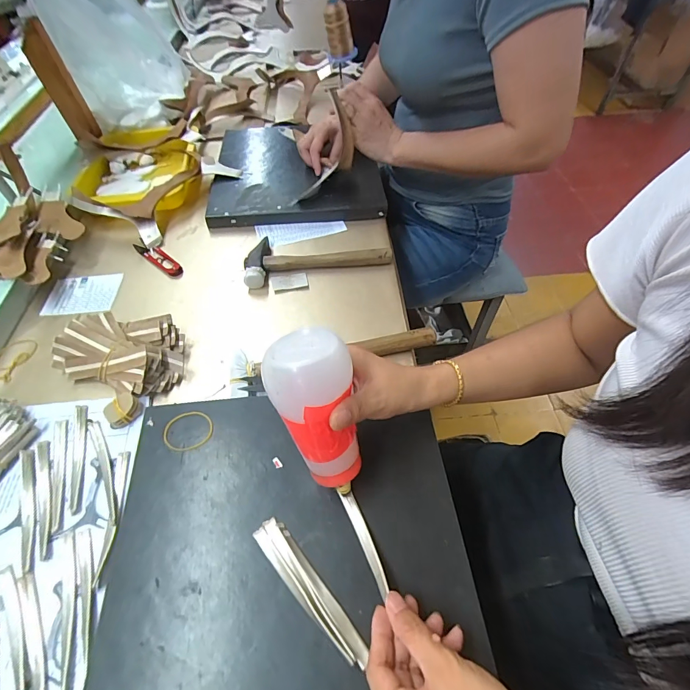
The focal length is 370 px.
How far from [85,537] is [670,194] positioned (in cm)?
52.6

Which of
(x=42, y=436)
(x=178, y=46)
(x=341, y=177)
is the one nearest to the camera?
(x=42, y=436)

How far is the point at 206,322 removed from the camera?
50.6 cm

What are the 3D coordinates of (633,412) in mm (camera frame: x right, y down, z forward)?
(164, 39, 212)

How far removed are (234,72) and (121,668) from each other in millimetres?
1197

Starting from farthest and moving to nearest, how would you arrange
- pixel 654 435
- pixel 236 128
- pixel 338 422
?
1. pixel 236 128
2. pixel 338 422
3. pixel 654 435

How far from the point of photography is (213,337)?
0.489 m

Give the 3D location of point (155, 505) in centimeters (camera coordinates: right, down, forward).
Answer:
(-17.5, 14.8, 34.5)

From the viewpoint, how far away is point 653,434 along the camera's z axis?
0.655ft

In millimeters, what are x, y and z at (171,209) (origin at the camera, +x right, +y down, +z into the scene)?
(-299, -234, 644)

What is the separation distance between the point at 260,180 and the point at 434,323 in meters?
0.716

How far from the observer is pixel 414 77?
0.571m

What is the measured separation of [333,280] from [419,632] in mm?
422

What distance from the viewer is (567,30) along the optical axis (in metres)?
0.423

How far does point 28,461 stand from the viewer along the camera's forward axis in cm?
39.1

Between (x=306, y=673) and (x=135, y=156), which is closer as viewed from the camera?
(x=306, y=673)

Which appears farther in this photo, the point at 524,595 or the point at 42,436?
the point at 42,436

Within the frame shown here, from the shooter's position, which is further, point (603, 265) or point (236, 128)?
point (236, 128)

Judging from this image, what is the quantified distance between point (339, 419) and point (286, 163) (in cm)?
59.0

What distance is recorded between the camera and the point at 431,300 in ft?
2.545

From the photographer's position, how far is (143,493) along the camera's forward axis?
0.354m

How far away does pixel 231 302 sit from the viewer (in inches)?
20.97

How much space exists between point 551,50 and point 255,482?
1.913ft
